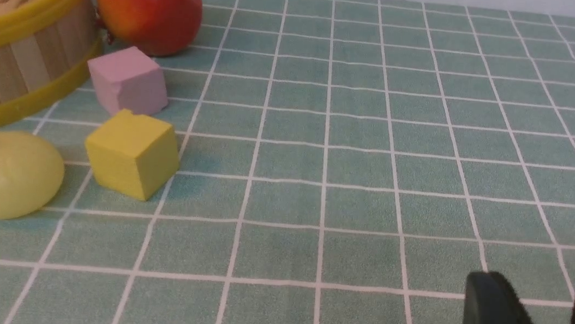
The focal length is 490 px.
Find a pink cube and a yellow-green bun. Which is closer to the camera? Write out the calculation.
Pink cube: at (127, 77), depth ~ 32.7 cm
Yellow-green bun: at (23, 161), depth ~ 26.4 cm
Depths: 26.4 < 32.7
Closer to the camera: yellow-green bun
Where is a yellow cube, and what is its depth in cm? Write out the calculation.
Pixel: (132, 145)
Opposite edges: (119, 192), (145, 115)
Apparent size = sqrt((145 - 119)**2 + (192 - 115)**2) = 81 px
Actual size ~ 4.8 cm
Distance = focal length * actual size / apparent size = 490 * 4.8 / 81 = 29.0 cm
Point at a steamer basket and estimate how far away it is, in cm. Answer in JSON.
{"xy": [42, 41], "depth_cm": 32.9}
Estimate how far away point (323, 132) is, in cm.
36.3
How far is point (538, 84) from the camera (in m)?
0.443
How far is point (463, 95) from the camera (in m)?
0.417
